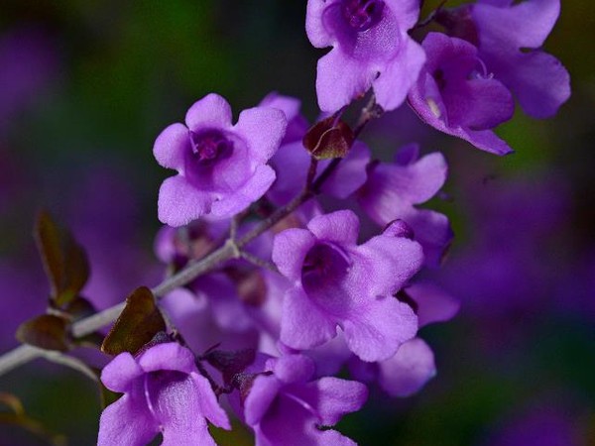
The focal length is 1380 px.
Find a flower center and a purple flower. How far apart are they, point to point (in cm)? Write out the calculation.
Flower center: at (324, 267), depth ≈ 12.4 cm
Purple flower: at (346, 285), depth ≈ 12.3 cm
Offset in the image plane ≈ 0.3 cm
Depth offset = 12.4 − 12.3 = 0.1 cm
Total distance = √(offset in the image plane² + depth offset²) = √(0.3² + 0.1²) = 0.3 cm
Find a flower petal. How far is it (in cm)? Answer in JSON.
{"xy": [380, 328], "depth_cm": 11.8}
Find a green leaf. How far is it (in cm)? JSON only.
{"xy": [60, 260], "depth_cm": 15.0}
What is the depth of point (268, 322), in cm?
15.1
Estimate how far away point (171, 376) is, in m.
0.121
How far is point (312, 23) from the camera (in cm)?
11.7
